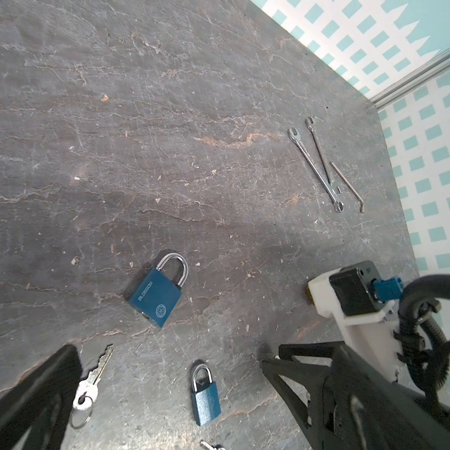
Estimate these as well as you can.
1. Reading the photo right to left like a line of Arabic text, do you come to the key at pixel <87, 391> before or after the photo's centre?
after
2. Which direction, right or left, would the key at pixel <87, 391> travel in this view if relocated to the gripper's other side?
right
